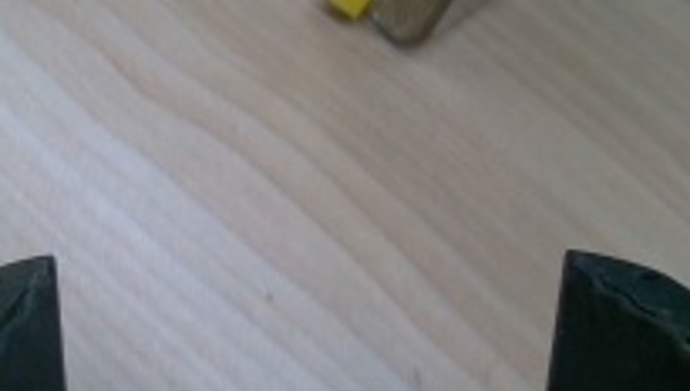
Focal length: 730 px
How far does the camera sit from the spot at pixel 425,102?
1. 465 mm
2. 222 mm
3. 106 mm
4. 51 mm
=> 2
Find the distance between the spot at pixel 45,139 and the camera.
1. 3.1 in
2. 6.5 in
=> 2
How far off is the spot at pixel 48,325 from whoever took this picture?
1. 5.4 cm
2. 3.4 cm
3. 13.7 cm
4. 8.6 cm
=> 4
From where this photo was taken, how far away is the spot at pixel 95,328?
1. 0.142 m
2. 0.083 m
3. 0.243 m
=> 1
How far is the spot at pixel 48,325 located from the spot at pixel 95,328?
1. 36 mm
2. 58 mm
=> 2
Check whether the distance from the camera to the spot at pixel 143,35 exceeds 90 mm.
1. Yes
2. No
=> 1
